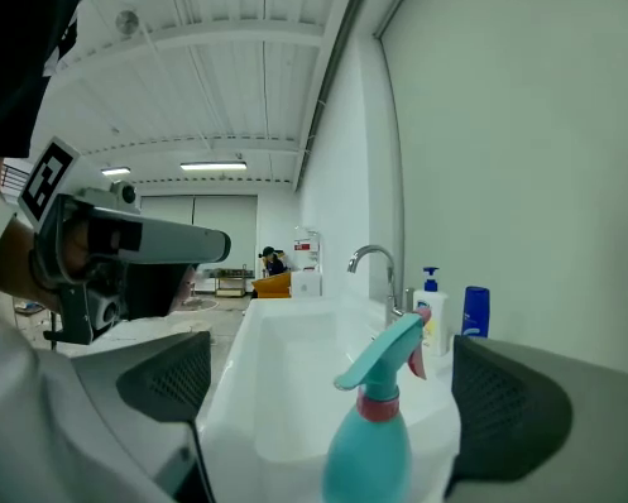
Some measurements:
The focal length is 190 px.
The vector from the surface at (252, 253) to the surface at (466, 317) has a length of 14 feet.
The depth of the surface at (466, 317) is 1 foot.
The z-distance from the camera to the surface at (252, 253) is 14 feet.
